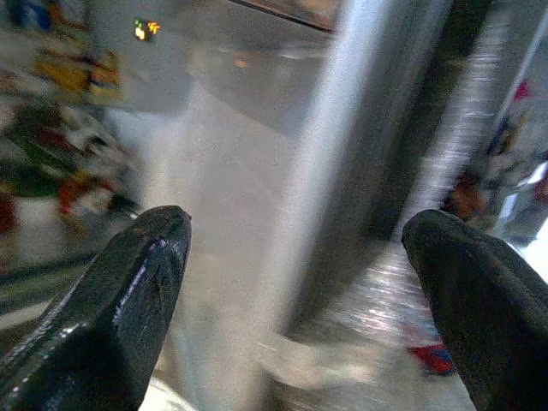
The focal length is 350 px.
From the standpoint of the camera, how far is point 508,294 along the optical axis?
62mm

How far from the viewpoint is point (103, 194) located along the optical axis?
0.818 meters

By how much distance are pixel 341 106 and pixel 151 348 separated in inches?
7.84

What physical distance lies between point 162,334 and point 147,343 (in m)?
0.010

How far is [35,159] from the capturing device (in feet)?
2.401

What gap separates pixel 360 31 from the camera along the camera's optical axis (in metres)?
0.215

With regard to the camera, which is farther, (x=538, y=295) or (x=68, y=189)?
(x=68, y=189)

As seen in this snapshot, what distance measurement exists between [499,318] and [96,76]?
95.1 centimetres

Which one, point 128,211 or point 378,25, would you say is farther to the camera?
point 128,211

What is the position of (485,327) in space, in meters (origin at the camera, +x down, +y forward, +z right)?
(0.025, 0.067, 0.042)

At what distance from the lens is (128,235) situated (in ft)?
0.242

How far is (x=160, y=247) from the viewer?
2.92 inches

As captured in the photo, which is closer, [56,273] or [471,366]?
[471,366]

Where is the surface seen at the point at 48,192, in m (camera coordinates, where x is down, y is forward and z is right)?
(-0.021, 0.743, -0.491)

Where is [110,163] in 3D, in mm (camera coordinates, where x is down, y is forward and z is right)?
(-91, 825, -394)

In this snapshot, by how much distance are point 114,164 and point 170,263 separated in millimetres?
839

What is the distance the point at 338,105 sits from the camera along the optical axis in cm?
23.3

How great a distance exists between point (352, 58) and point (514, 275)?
7.50 inches

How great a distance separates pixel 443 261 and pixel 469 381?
2.6 centimetres

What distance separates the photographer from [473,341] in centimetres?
7.1

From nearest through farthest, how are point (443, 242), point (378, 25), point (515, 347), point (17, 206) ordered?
point (515, 347)
point (443, 242)
point (378, 25)
point (17, 206)

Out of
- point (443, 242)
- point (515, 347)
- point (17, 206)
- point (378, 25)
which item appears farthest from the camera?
point (17, 206)

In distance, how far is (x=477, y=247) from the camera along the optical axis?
0.073 meters
